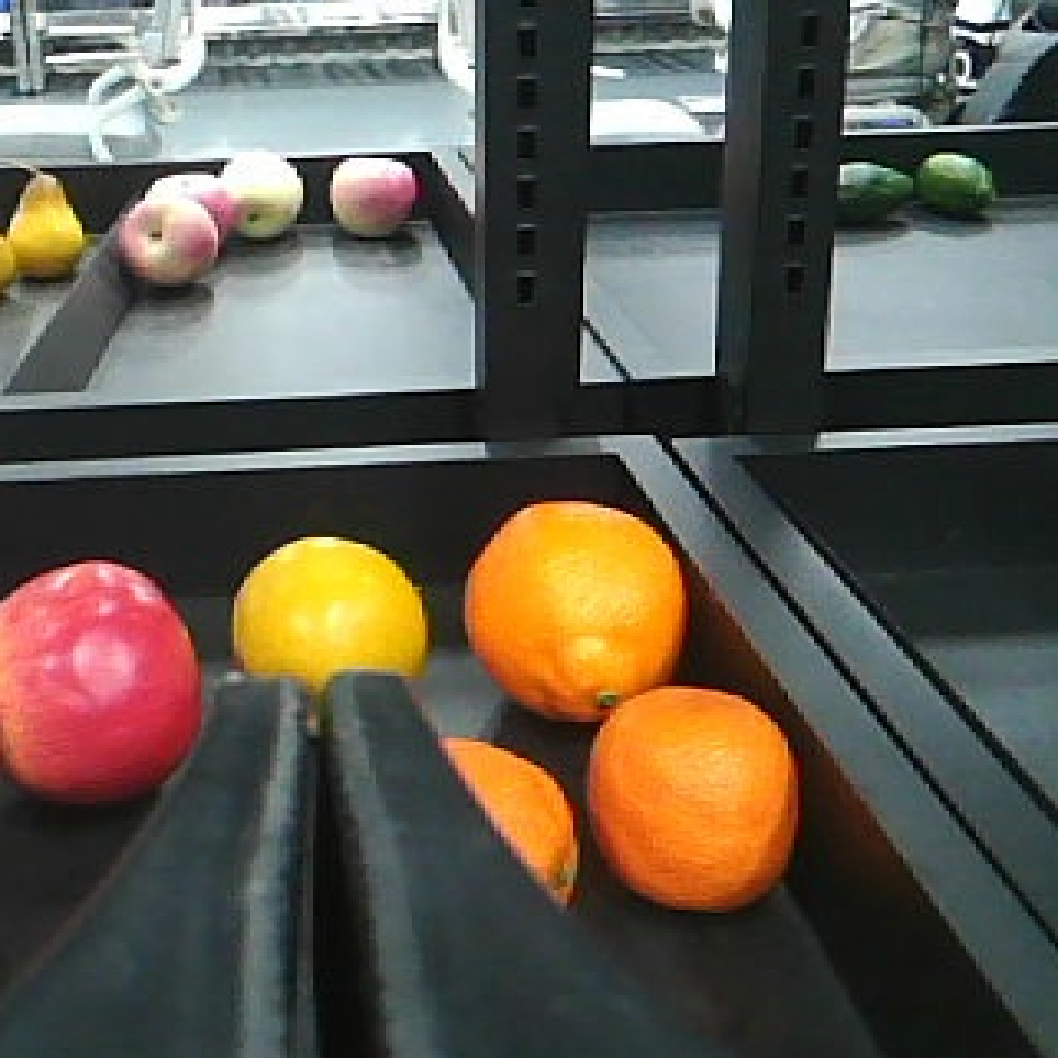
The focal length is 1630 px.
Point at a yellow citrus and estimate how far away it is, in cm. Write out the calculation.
Location: (331, 614)
Edge pixels: (232, 616), (426, 616)
Apparent size = 426 - 232 = 194 px
Actual size ≈ 8.1 cm
Depth = focal length · actual size / apparent size = 1630 · 8.1 / 194 = 68.1 cm
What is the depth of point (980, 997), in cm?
45.1
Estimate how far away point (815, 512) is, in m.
0.839
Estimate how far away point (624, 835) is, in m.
0.557
